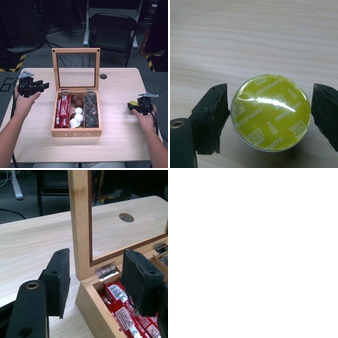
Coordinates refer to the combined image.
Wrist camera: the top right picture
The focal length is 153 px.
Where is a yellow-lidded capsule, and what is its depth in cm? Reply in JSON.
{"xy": [271, 112], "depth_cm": 8.4}
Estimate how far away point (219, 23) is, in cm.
20.4
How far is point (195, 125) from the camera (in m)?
0.068
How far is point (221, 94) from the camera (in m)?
0.084
